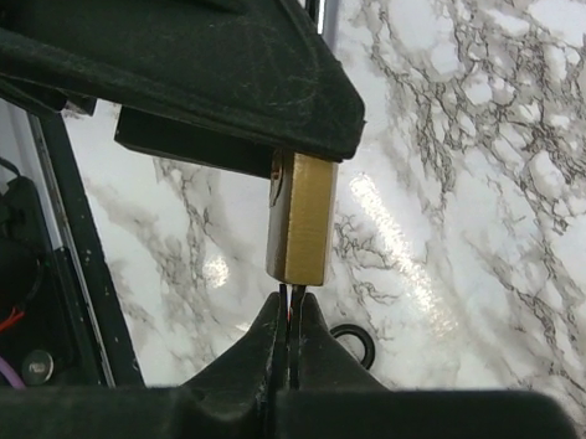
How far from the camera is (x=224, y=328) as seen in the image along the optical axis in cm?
40.1

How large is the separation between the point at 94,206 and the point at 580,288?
0.420 metres

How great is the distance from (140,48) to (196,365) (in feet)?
1.115

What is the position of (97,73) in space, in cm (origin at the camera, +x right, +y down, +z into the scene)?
(-3.6, -2.7, 9.1)

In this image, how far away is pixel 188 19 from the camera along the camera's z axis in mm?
99

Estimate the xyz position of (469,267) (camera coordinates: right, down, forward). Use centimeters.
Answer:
(13.6, 3.7, 36.8)

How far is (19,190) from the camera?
0.487 m

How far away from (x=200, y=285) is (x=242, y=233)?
0.057 meters

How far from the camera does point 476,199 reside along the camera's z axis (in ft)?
1.256

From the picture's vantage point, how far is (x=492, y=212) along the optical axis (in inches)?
14.82

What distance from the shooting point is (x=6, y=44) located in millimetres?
86

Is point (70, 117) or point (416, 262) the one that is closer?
point (416, 262)

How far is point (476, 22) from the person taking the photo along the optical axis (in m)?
0.430

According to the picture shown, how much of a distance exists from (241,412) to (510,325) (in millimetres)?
352

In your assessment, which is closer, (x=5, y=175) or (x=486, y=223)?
(x=486, y=223)

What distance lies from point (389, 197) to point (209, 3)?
31.8 centimetres

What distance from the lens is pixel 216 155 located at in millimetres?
171

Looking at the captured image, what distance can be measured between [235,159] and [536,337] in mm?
281

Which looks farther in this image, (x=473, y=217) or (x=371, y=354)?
(x=473, y=217)

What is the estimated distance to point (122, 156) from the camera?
478 millimetres

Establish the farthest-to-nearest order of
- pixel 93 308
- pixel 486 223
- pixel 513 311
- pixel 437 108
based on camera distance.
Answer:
pixel 93 308, pixel 437 108, pixel 486 223, pixel 513 311

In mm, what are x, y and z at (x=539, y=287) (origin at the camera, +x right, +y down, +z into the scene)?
(183, 50, 351)

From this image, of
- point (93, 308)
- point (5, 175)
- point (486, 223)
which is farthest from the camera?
point (5, 175)
